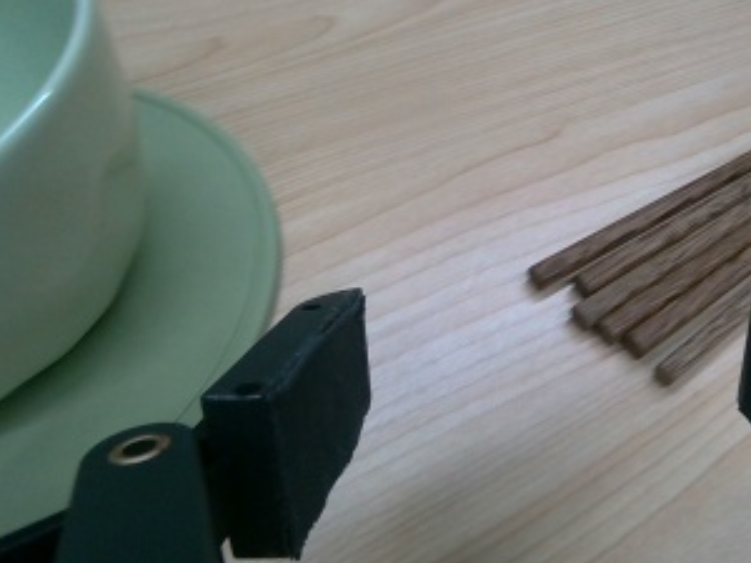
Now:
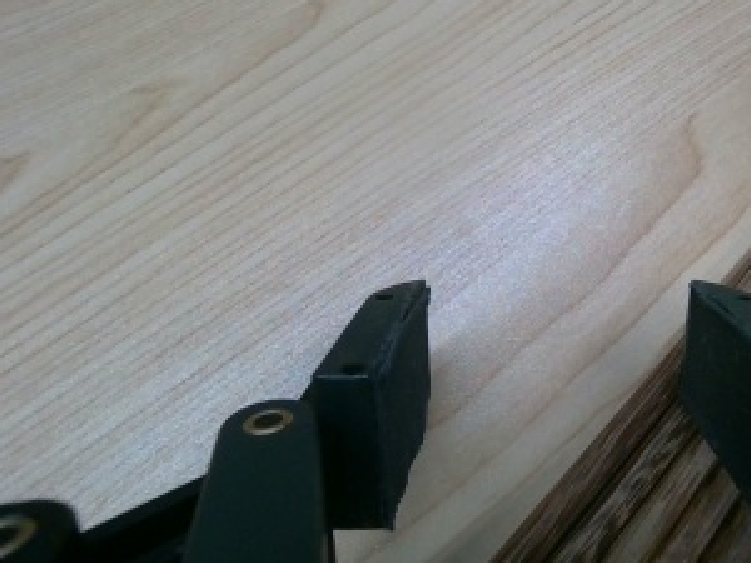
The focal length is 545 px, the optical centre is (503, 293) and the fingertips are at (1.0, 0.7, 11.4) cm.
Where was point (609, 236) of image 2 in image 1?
[738, 93]
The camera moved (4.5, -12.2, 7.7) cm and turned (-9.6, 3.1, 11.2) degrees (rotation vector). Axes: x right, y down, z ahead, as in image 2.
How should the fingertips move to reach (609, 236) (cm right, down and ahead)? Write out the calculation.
In image 1: (738, 93)
Lens distortion: small
With the camera's turn undone = (738, 93) rotated by (9.6, -3.1, -11.2) degrees = (668, -56)
Parallax in y = -56 - 236 = -292 px
Pixels from centre = -56 - 293 = -349 px
Depth = (focal length * move down - pixels from centre * move ahead) / parallax = (545 * (-12.2) - (-349) * 7.7) / (-292) = (-6649 - (-2687.3)) / (-292) = -3961.7 / (-292) = 13.6 cm
Right of the camera = (x - centre x) * depth / focal length = (609 - 503) * 13.6 / 545 = 2.6 cm
Down from the camera = (y - centre y) * depth / focal length = (236 - 293) * 13.6 / 545 = -1.4 cm
From the fingertips = (right, down, depth) - fingertips = (2.6, -1.4, 13.6) - (1.0, 0.7, 11.4) = (1.6, -2.1, 2.2) cm
If I closed now, would that point be between the fingertips? no
